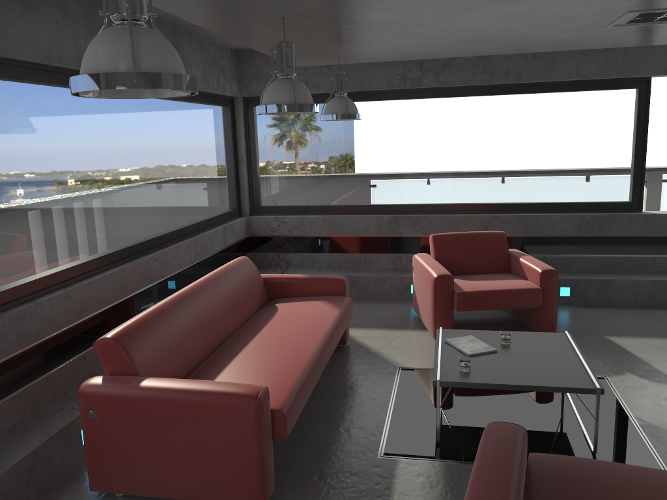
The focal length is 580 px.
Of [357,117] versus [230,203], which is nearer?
[357,117]

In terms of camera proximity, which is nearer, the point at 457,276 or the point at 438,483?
the point at 438,483

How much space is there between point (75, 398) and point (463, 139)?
16.5ft

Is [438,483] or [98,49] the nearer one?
[98,49]

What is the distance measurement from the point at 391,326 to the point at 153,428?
3.29 m

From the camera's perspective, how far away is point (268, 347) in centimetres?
398

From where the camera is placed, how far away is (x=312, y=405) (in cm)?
424

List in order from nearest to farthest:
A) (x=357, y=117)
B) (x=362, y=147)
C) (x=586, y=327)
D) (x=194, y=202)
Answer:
(x=357, y=117) → (x=586, y=327) → (x=194, y=202) → (x=362, y=147)

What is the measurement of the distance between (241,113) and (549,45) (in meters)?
3.74

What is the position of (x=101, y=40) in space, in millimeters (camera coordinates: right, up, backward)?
(-690, 622, -1716)

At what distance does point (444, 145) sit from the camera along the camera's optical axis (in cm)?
694

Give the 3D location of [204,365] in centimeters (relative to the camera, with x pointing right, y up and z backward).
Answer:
(-84, -76, -379)

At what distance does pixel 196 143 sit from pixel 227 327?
2646mm

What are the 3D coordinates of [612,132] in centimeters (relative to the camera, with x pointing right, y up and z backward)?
(317, 133, -656)

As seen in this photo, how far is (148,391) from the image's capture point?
9.88ft

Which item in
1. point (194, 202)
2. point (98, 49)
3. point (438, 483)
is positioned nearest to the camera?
point (98, 49)

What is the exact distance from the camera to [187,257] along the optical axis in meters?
5.73

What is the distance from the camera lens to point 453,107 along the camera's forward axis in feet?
22.4

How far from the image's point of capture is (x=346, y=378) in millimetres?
4689

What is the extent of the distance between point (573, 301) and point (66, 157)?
17.3ft

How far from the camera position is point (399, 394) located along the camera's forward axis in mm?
4377

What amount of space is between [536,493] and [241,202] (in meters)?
5.68

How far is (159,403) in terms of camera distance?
299cm
